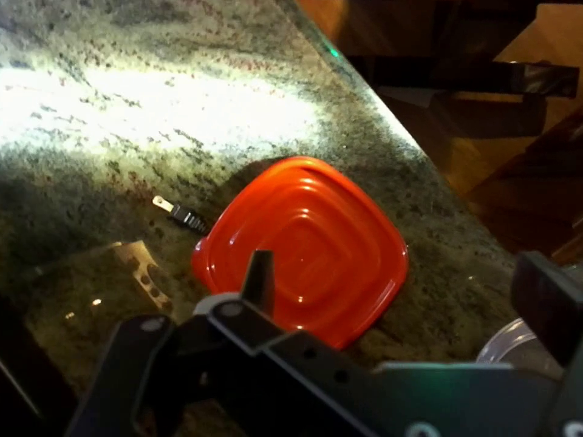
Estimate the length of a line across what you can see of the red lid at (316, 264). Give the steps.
Real size ≈ 15.7 cm
Endpoints: (234, 198), (379, 316)
Apparent size = √((379 - 234)² + (316 - 198)²) = 187 px
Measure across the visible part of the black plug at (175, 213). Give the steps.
Real size ≈ 5.1 cm
Endpoints: (152, 203), (208, 227)
Apparent size = √((208 - 152)² + (227 - 203)²) = 61 px
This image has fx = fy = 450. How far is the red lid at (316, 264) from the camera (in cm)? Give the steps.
Depth = focal length · real size / apparent size = 450 · 15.7 / 187 = 37.8 cm
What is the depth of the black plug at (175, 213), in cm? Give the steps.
Depth = focal length · real size / apparent size = 450 · 5.1 / 61 = 37.6 cm
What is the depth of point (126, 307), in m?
0.423
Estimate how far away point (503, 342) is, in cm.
29.0
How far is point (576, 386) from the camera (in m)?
0.081
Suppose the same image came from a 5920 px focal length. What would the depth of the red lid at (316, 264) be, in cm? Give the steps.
Depth = focal length · real size / apparent size = 5920 · 15.7 / 187 = 497.0 cm
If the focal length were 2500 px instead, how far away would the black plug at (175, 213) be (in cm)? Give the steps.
Depth = focal length · real size / apparent size = 2500 · 5.1 / 61 = 209.0 cm
